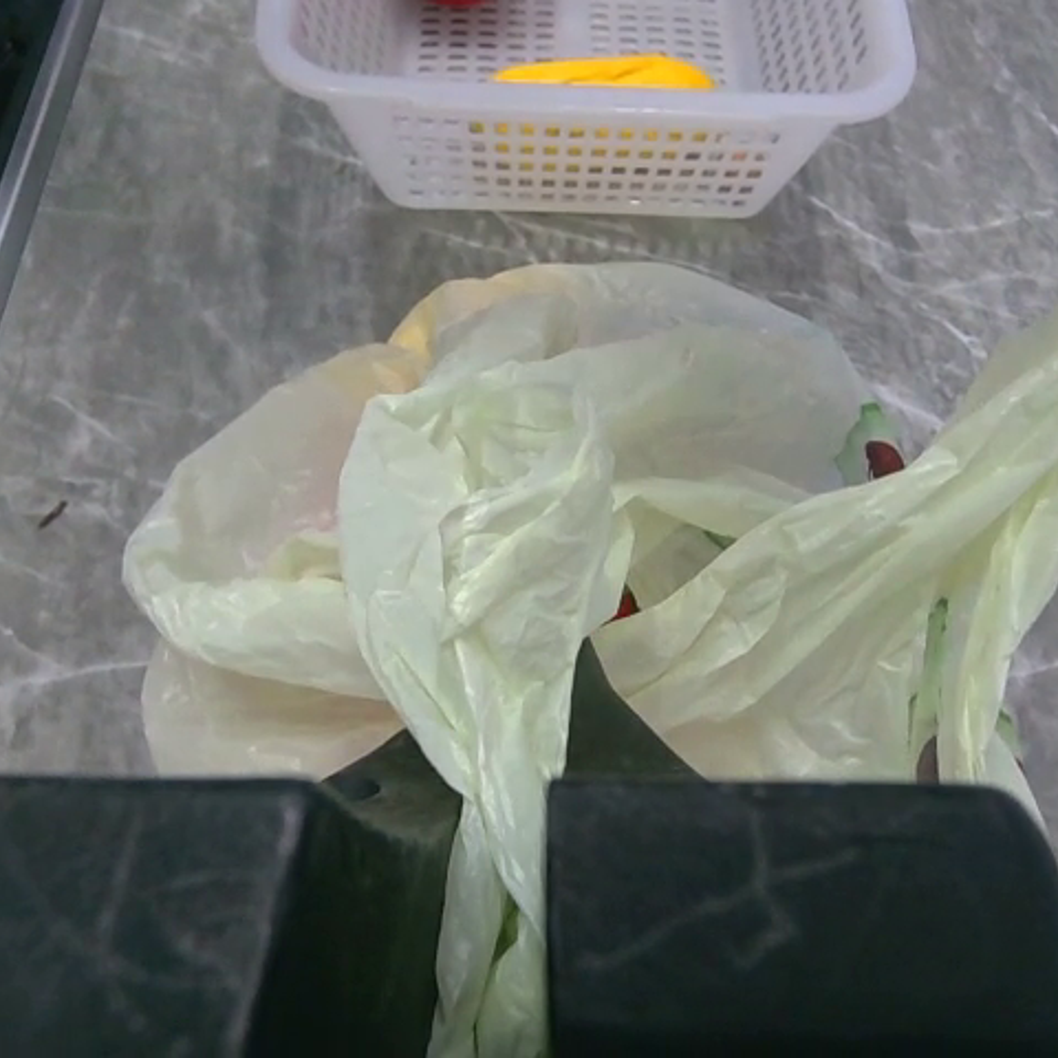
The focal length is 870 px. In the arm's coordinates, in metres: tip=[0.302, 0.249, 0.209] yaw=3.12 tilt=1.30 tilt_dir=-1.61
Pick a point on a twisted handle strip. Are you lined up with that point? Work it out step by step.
Twisted handle strip: at (494, 662)
Going straight down, the gripper lands at: (545, 631)
Error right in the image ≈ -0.008 m
Error up in the image ≈ -0.016 m
Image right, in the arm's axes = (cos(yaw), sin(yaw)) = (cos(3.12), sin(3.12)) = (-1.000, 0.022)
Image up, in the arm's axes = (-sin(yaw), cos(yaw)) = (-0.022, -1.000)
Move = error right × image right + error up × image up = -0.008 × (-1.000, 0.022) + (-0.016) × (-0.022, -1.000) = (0.008, 0.016) m
New position = tip + move = (0.302, 0.249) + (0.008, 0.016) = (0.310, 0.265) m
Distance to move = √(0.008² + 0.016²) = 0.018 m
Lined up (within 0.02 m)? 0.018 < 0.02, so yes
